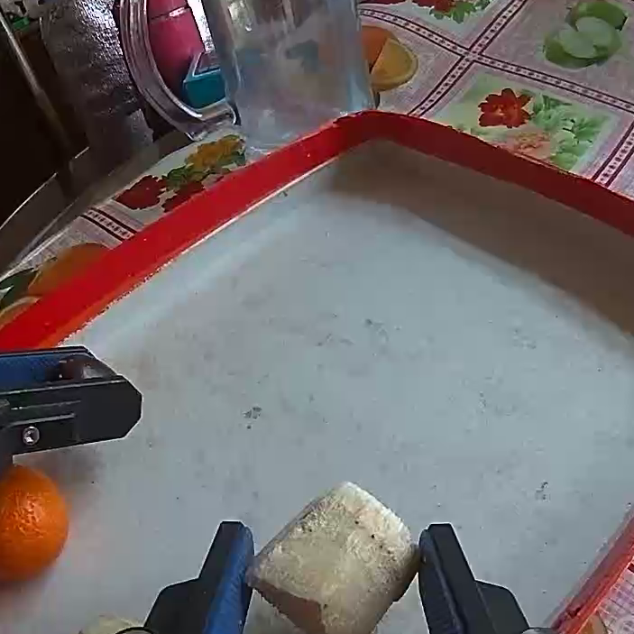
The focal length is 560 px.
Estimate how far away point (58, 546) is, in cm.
15.0
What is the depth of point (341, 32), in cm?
23.1
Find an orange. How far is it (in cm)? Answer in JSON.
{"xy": [19, 529], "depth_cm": 13.8}
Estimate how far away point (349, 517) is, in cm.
11.2
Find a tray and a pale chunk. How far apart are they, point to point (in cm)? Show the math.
Tray: pixel (419, 314), depth ≈ 19.7 cm
Pale chunk: pixel (335, 570), depth ≈ 10.6 cm
Difference in the image plane ≈ 7.1 cm
Depth difference = 19.7 - 10.6 = 9.1 cm
Straight-line distance = √(difference in the image plane² + depth difference²) = √(7.1² + 9.1²) = 11.5 cm
